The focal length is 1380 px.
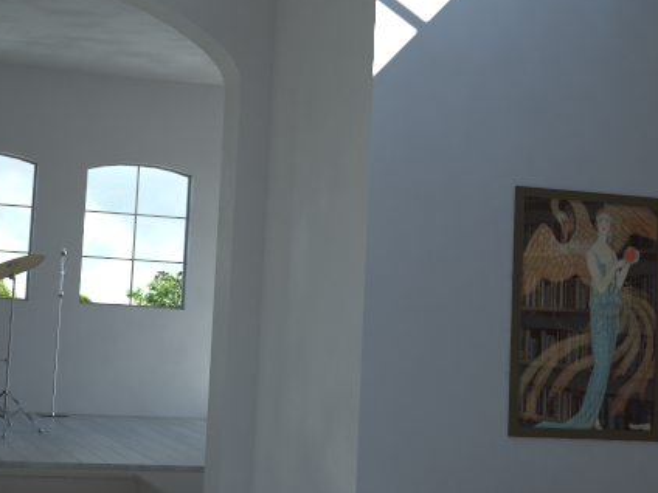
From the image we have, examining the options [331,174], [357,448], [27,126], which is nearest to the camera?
[357,448]

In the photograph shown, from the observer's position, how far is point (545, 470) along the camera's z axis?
5980 mm

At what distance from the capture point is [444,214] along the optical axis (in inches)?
230

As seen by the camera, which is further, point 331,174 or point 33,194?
point 33,194

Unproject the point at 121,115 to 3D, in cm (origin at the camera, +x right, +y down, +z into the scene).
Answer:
(-180, -114, 1188)

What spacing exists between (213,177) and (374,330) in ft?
21.8

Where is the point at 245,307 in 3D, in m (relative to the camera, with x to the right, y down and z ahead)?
(-0.41, 0.30, 6.84)

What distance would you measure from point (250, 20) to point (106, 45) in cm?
386

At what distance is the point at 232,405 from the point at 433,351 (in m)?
1.39

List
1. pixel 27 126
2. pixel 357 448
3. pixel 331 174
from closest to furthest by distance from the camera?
1. pixel 357 448
2. pixel 331 174
3. pixel 27 126

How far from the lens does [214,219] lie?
39.9 feet

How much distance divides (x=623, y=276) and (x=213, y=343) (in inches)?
81.5

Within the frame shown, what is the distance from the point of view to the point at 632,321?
20.2ft

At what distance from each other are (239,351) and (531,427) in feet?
5.12

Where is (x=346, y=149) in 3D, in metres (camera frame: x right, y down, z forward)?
(0.08, -0.42, 5.96)

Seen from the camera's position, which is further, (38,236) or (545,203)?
(38,236)

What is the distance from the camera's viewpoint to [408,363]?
18.9 ft

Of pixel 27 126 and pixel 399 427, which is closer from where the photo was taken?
pixel 399 427

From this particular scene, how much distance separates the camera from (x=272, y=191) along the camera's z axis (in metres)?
6.82

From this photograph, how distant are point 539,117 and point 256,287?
1.70 meters

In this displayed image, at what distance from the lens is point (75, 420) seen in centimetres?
1100

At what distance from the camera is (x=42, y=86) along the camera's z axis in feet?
38.1

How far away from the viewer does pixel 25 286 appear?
458 inches
